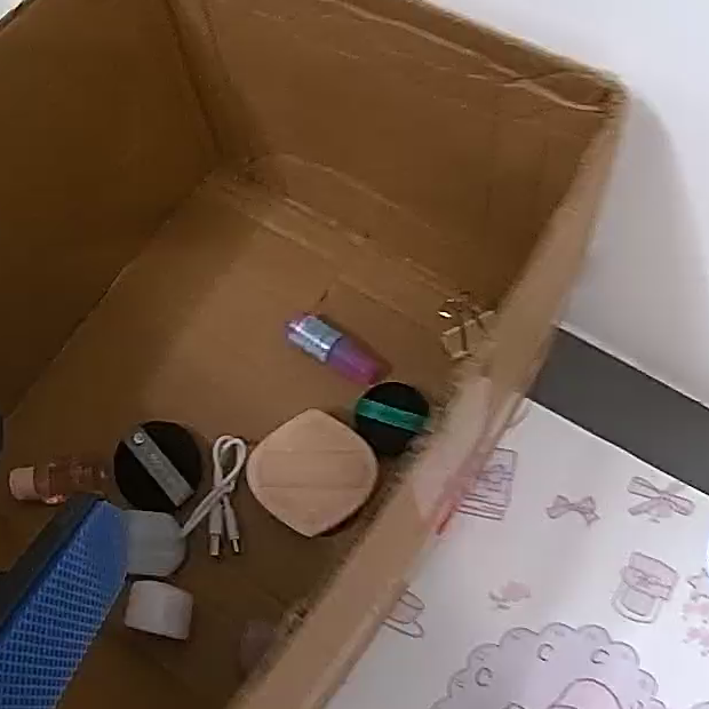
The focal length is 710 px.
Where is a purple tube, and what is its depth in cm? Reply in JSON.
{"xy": [333, 349], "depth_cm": 40.5}
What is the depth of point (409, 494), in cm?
19.0
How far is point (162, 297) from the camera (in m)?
0.441
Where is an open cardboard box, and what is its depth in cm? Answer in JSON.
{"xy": [527, 289], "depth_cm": 20.4}
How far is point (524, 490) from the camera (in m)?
0.383
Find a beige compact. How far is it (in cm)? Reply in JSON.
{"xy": [312, 474], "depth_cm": 37.5}
